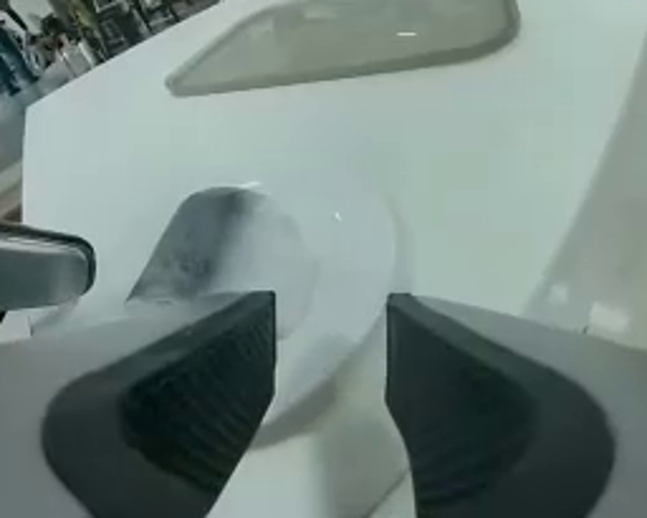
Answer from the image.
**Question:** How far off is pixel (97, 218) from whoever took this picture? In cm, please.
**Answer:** 24.8 centimeters

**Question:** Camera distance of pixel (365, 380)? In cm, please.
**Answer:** 13.1 centimeters

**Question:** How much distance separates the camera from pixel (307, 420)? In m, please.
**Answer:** 0.127 meters

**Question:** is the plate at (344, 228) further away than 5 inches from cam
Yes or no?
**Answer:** yes

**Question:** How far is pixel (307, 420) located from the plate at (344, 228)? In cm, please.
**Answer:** 8.1 centimeters

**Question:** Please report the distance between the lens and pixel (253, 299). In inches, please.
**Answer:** 4.4 inches

